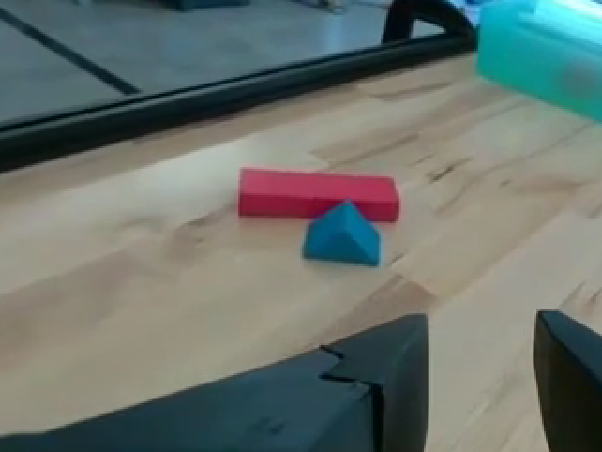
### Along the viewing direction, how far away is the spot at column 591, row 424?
71 mm.

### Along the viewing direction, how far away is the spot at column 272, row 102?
487 mm.

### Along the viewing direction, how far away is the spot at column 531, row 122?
510 mm.

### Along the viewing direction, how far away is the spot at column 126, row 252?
320 mm.

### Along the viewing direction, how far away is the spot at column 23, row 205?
345 mm.

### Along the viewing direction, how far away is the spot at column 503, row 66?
565 mm.

